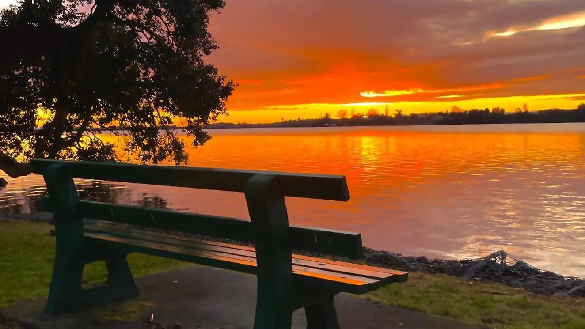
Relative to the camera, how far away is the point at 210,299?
16.2 feet

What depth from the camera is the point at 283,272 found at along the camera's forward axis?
130 inches

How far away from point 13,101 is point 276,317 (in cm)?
1003

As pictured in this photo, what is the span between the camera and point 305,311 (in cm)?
389

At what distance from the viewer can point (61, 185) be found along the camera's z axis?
4.58m

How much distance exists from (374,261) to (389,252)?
136 centimetres

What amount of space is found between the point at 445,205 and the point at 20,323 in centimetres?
1661

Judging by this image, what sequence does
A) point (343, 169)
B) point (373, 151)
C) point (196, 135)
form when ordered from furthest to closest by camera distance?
point (373, 151), point (343, 169), point (196, 135)

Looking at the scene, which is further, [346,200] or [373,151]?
[373,151]

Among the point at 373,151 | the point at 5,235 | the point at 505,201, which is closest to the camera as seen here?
the point at 5,235

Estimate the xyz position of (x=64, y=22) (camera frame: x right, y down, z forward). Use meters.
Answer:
(-4.73, -2.94, 11.60)

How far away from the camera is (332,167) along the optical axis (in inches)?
1442

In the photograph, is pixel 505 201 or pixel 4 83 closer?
pixel 4 83

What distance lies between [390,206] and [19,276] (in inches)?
568

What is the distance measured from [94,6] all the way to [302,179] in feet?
33.0

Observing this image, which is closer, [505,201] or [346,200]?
[346,200]

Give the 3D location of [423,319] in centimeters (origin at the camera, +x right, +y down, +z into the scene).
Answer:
(99, 117, 438)

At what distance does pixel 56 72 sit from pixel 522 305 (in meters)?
9.78

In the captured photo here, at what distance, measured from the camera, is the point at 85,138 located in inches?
518

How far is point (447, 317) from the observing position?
14.8 ft

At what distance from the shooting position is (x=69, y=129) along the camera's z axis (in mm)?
12493

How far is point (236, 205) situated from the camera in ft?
70.1

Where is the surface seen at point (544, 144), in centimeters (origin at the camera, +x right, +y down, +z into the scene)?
(3185, -260, 7315)
